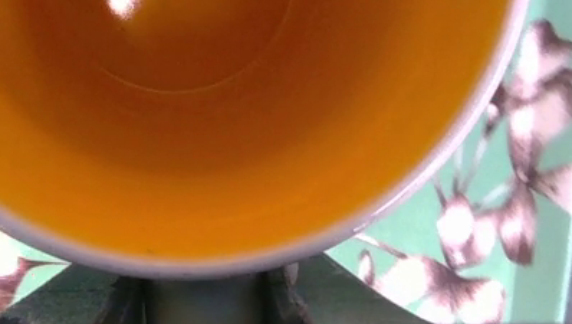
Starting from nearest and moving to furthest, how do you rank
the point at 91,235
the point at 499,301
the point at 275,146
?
the point at 91,235
the point at 275,146
the point at 499,301

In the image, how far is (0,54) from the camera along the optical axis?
3.90 inches

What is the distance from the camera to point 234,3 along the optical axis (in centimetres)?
14.3

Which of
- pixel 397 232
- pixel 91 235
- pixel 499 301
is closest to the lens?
pixel 91 235

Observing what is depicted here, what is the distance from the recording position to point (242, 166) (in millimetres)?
100

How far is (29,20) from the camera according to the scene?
116mm

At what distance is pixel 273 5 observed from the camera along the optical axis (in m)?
0.144

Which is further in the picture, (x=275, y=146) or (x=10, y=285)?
(x=10, y=285)

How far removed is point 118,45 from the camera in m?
0.140

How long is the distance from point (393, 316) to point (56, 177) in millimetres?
48

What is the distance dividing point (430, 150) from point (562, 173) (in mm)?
165

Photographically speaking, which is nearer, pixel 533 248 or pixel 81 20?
pixel 81 20

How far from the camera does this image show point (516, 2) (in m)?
0.085

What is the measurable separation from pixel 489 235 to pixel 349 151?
168mm

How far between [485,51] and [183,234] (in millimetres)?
47

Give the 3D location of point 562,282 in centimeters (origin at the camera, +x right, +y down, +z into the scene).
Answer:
(9.9, 4.3, 23.9)

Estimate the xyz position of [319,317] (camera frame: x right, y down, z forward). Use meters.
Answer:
(0.004, 0.019, 0.078)

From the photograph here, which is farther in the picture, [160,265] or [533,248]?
[533,248]

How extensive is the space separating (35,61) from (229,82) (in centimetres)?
4.8

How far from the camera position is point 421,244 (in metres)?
0.238

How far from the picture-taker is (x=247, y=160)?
10.1 centimetres

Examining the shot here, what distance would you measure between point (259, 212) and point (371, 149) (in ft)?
0.060

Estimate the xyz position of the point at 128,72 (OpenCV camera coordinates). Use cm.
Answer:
(-3.7, -2.1, 14.2)
